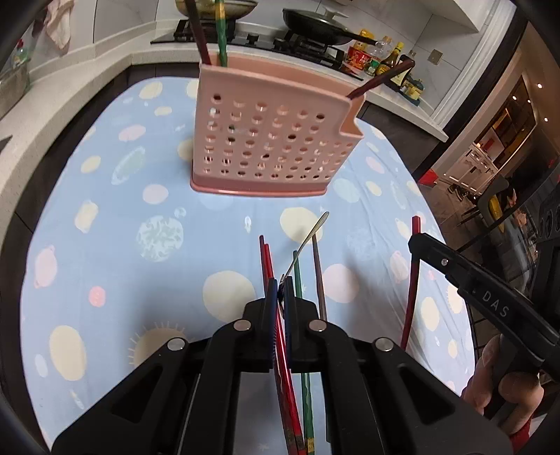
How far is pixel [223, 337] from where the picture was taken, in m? Approximately 0.070 m.
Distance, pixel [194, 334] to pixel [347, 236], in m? Just about 0.213 m.
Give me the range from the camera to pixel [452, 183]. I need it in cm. Close to 250.0 cm.
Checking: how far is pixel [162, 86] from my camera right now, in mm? I'd estimate 324 mm.
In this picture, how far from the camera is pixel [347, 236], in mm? I'd estimate 271 mm.
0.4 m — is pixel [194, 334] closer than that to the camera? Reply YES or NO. YES
